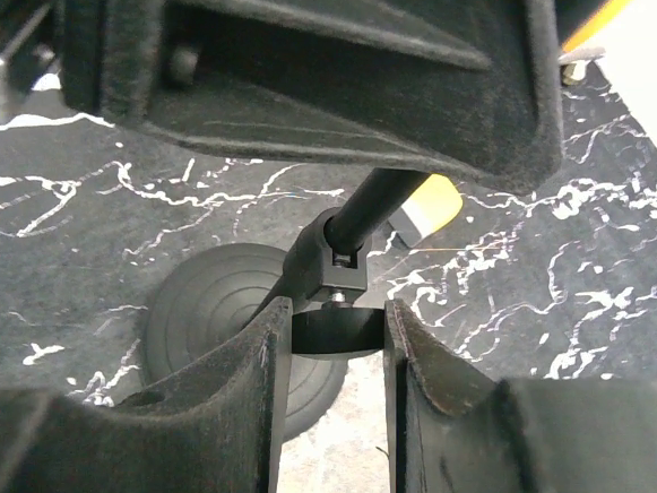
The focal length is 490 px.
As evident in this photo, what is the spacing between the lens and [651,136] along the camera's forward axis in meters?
0.503

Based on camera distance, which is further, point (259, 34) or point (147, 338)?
point (147, 338)

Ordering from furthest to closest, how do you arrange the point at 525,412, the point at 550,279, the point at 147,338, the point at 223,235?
the point at 550,279 > the point at 223,235 > the point at 147,338 > the point at 525,412

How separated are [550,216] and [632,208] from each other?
111mm

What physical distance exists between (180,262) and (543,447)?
269 millimetres

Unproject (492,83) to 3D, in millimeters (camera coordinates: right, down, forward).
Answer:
(27, -27, 78)

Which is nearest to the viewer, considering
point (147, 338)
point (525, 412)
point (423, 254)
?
point (525, 412)

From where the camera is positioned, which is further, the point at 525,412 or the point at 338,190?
the point at 338,190

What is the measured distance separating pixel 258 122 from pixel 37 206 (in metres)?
0.238

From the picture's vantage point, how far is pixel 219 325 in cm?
27.4

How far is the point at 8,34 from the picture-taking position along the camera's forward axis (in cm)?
5.3

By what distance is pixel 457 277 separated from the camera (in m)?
0.340

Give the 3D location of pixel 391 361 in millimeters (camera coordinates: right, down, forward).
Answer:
(12, 22, 93)

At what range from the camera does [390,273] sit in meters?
0.324

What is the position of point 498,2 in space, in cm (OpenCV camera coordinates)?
(2.4, -3.4, 6.7)

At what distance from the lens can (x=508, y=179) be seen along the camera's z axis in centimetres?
9.6

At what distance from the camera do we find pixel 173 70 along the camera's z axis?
0.225 ft

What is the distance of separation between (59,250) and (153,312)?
2.26 inches

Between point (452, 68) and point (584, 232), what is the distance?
383 millimetres

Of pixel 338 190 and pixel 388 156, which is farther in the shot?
pixel 338 190

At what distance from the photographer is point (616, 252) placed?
16.01 inches

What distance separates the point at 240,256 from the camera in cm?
29.4

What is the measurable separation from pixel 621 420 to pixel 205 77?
6.9 centimetres
